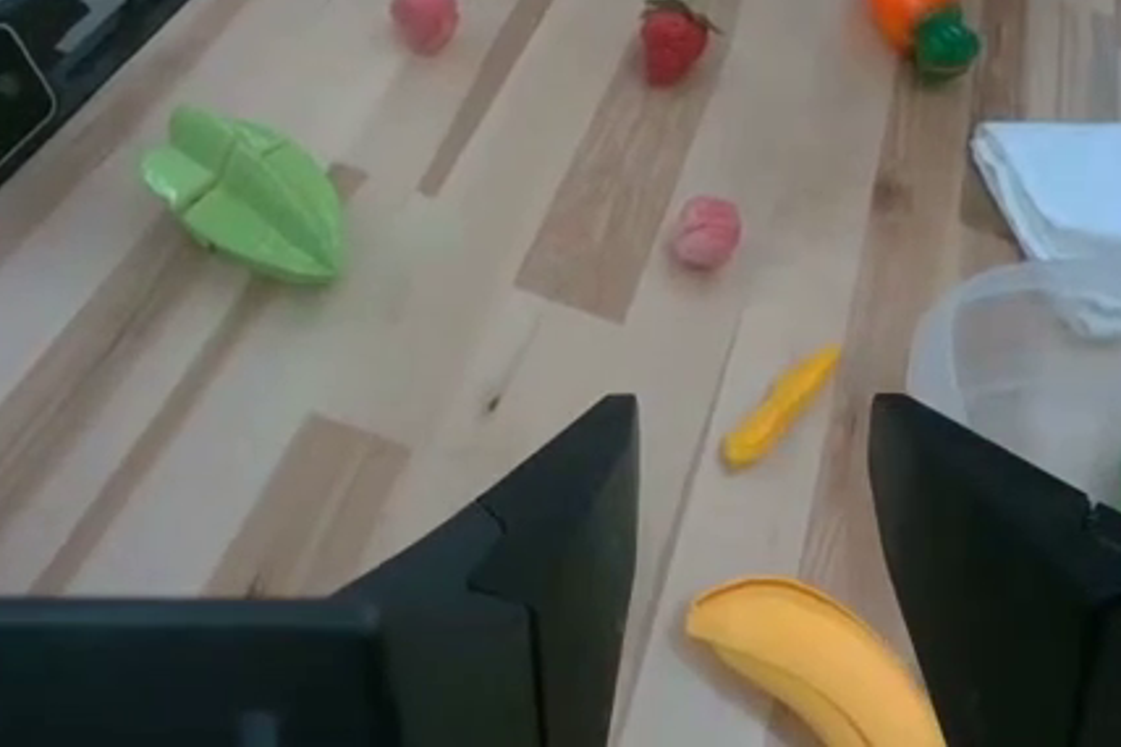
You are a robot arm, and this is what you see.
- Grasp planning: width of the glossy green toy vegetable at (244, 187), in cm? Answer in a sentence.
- The width of the glossy green toy vegetable at (244, 187) is 5cm.
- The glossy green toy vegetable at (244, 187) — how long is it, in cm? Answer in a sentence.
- Physically, the glossy green toy vegetable at (244, 187) is about 7cm in length.
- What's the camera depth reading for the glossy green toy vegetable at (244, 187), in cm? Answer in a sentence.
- The distance from the camera to the glossy green toy vegetable at (244, 187) comes out to 29cm.
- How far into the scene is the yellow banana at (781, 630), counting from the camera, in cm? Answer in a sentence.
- From the lens, the yellow banana at (781, 630) is about 26cm away.
